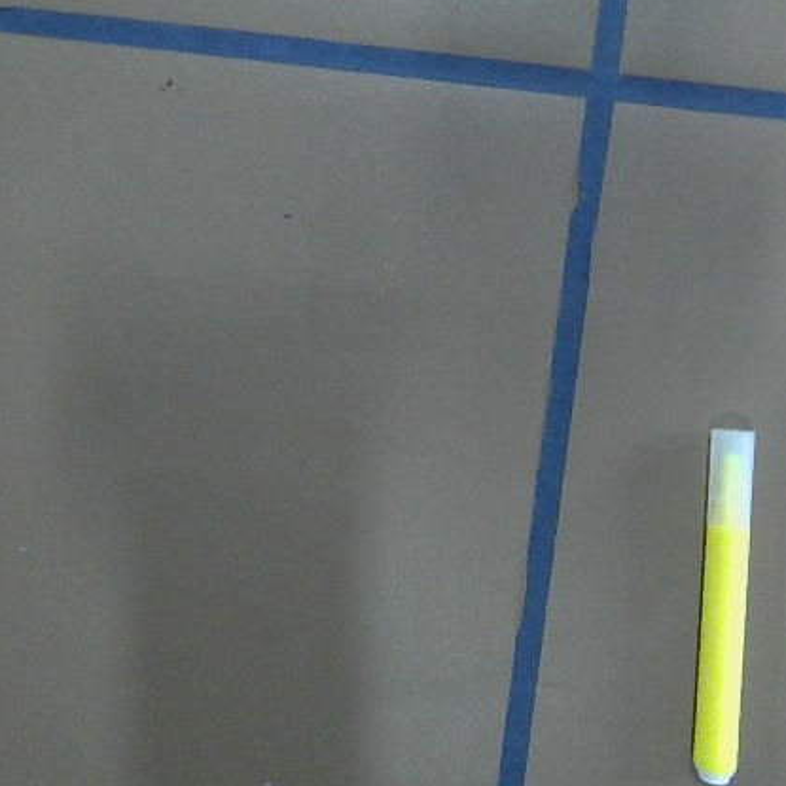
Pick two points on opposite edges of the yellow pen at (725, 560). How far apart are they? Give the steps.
Real size ~ 13.6 cm
Edges: (713, 784), (733, 431)
Size in the image = sqrt((733 - 713)**2 + (784 - 431)**2) = 354 px
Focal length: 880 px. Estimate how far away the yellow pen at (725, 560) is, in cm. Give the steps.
Depth = focal length * real size / size in the image = 880 * 13.6 / 354 = 33.8 cm
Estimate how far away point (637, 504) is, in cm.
33.1
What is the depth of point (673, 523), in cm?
33.2
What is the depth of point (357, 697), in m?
0.338
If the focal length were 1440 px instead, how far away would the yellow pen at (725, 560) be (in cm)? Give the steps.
Depth = focal length * real size / size in the image = 1440 * 13.6 / 354 = 55.3 cm
